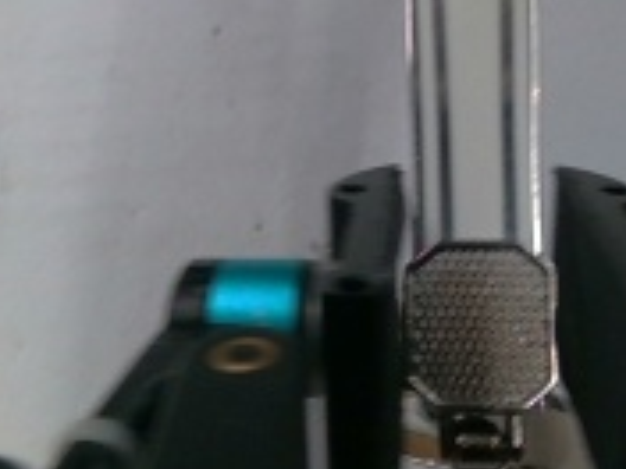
**Question:** Say how far the pale flat strip at pixel <474, 37> is from the spot at pixel <197, 76>. Use metres.
**Answer:** ~0.175m

**Question:** Say how far the spot at pixel <439, 15> is from the spot at pixel <147, 321>. Use metres.
**Answer:** ~0.160m

**Question:** Say how far the spot at pixel <563, 161> is from the spot at pixel <439, 211>. Use metres.
**Answer:** ~0.155m

